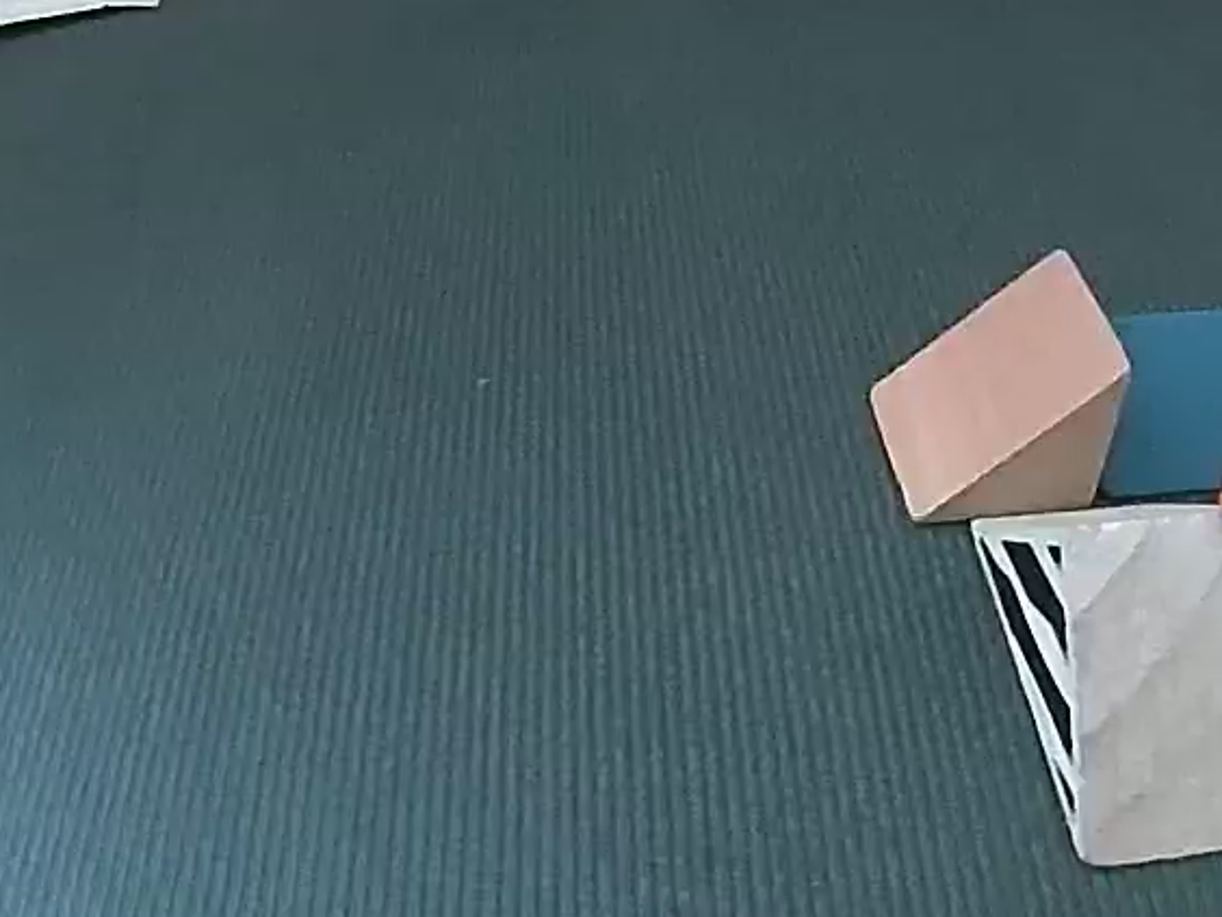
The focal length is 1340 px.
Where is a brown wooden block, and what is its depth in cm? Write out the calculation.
Position in the image: (999, 412)
Endpoints: (904, 502), (1119, 340)
Span in the image = sqrt((1119 - 904)^2 + (502 - 340)^2) = 269 px
Real span ≈ 3.9 cm
Depth = focal length * real span / span in the image = 1340 * 3.9 / 269 = 19.4 cm
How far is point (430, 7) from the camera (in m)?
0.323
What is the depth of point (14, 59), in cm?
32.6
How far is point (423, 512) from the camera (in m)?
0.198
